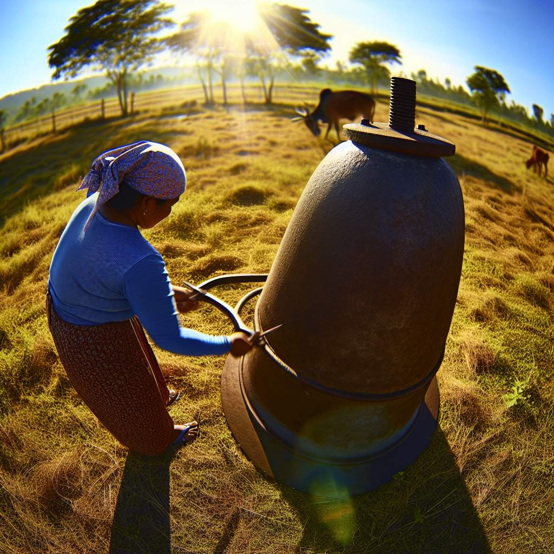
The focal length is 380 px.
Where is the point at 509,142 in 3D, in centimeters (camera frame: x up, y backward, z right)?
(548, -1562, 945)

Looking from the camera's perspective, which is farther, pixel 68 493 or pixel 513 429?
pixel 513 429

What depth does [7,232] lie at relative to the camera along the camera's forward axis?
5941mm

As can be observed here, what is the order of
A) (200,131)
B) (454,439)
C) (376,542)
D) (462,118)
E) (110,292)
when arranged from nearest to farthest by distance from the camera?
(110,292), (376,542), (454,439), (200,131), (462,118)

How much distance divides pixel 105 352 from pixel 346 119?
13.7 meters

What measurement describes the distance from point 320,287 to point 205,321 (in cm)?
208

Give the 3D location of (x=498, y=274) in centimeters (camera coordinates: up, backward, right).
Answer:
(3, -455, 262)

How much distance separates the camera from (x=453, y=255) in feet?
5.79

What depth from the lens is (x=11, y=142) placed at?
57.3ft

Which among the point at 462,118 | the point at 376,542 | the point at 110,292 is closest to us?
the point at 110,292

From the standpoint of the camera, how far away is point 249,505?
219 centimetres

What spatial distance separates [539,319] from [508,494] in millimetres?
2161

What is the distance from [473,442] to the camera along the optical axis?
2596mm

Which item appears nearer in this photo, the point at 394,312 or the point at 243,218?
the point at 394,312

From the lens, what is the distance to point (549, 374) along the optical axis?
3.21 m

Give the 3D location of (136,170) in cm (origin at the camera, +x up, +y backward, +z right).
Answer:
(42, -153, -56)

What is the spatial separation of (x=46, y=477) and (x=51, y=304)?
3.87ft

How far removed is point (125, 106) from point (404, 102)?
22588mm

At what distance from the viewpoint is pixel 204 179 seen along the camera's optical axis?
6949 millimetres

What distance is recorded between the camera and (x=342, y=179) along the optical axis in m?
1.71

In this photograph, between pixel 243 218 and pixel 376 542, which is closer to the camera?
pixel 376 542

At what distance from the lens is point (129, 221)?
64.9 inches

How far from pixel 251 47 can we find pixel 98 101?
19882mm
